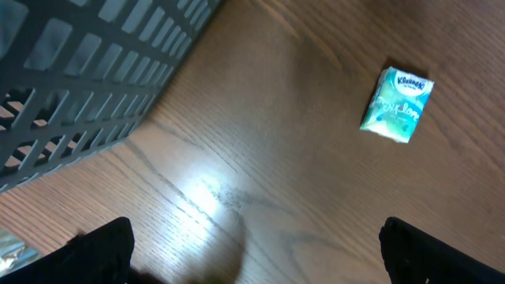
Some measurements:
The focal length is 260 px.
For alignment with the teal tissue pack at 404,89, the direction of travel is right.
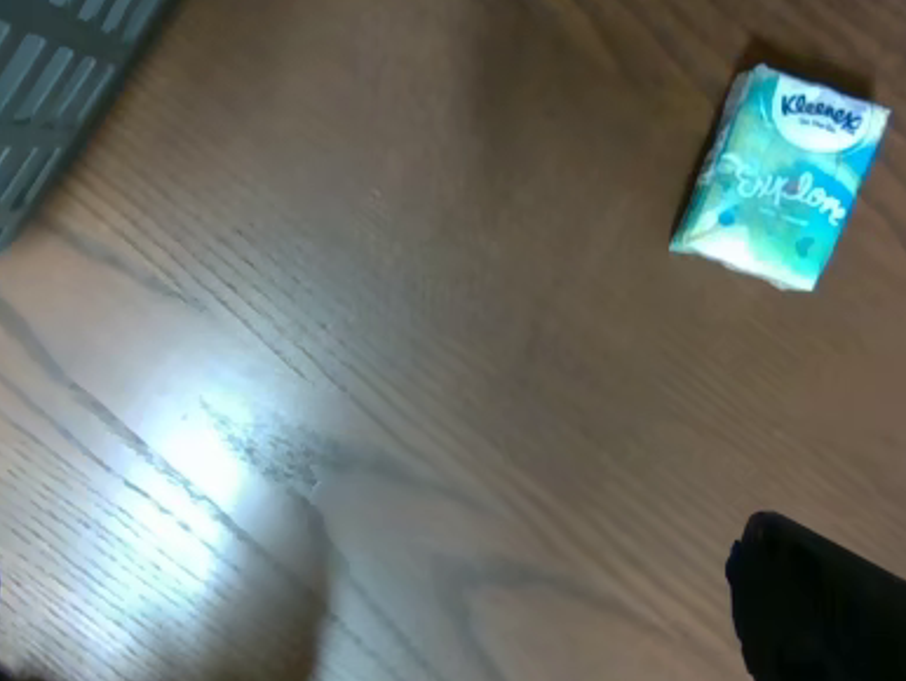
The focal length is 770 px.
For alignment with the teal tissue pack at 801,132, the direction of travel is right.
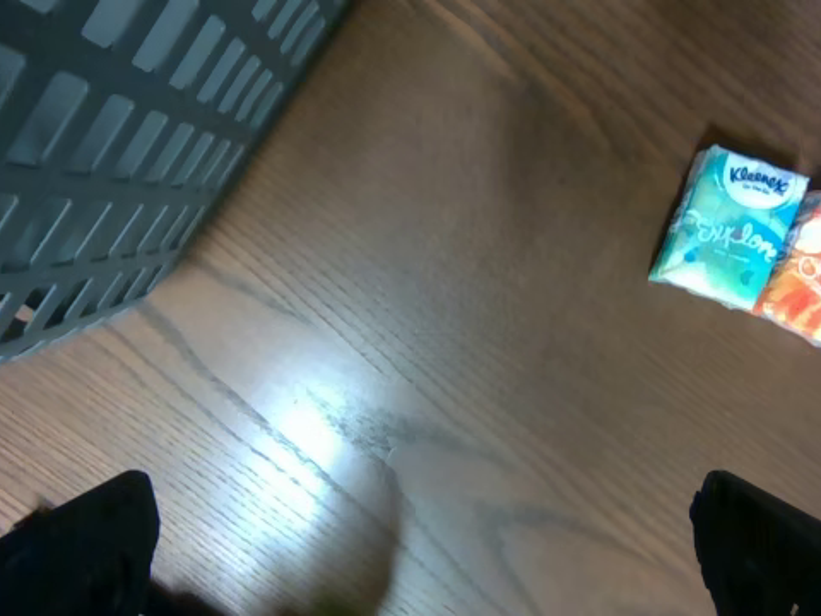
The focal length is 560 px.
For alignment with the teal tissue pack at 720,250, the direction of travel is right.
